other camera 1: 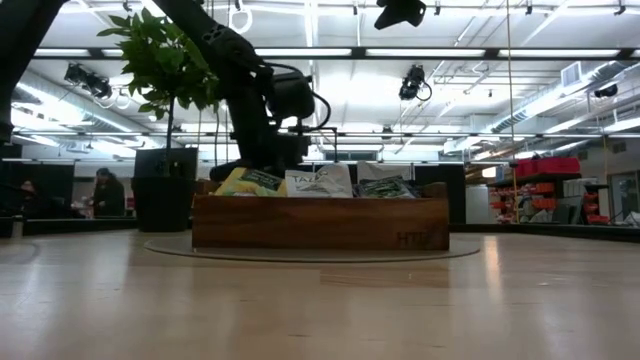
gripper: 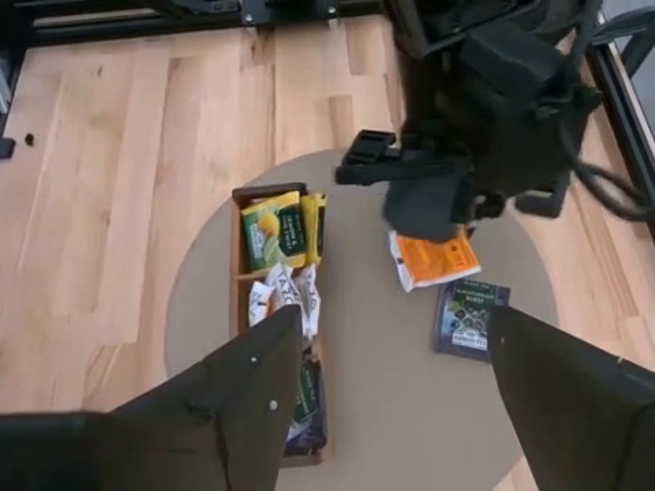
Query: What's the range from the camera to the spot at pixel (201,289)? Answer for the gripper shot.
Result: Close to 45.6 centimetres.
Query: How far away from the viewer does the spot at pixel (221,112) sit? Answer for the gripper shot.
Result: 54.5 centimetres, roughly.
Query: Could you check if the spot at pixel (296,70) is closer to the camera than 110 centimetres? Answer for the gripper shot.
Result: yes
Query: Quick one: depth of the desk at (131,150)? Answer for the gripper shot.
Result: It's about 53.6 centimetres away.
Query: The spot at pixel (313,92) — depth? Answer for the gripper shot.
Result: 54.4 centimetres, roughly.
